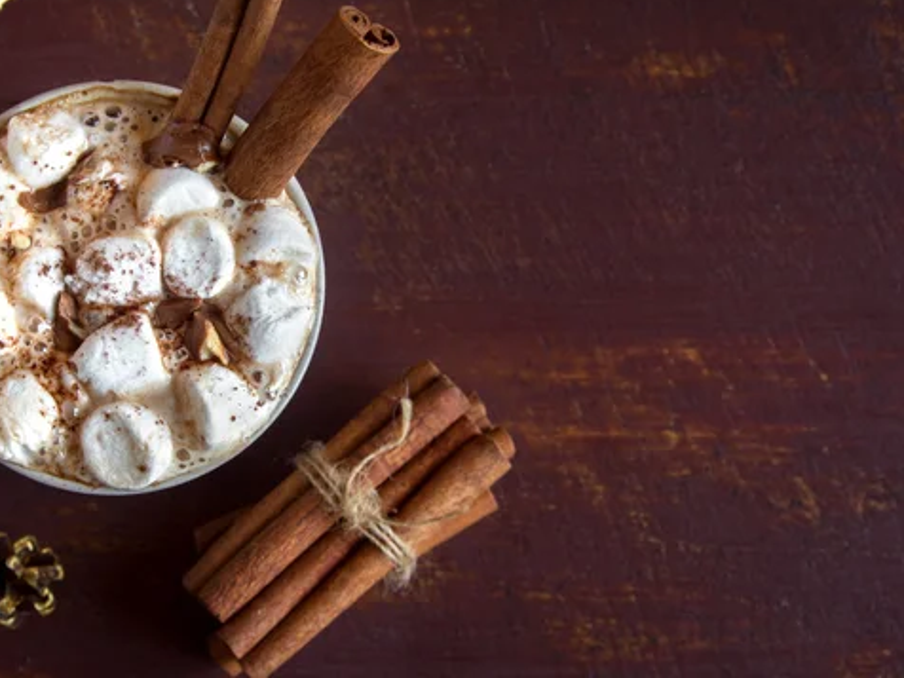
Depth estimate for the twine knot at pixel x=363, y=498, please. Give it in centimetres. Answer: 39 centimetres.
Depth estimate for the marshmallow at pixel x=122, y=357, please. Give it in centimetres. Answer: 34 centimetres.
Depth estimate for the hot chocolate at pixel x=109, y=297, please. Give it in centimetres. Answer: 34 centimetres.
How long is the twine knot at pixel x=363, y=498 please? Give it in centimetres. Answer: 4 centimetres.
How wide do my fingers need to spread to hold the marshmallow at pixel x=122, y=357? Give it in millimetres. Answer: 18 millimetres.
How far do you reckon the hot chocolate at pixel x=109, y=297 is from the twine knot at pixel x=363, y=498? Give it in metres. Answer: 0.09 metres.
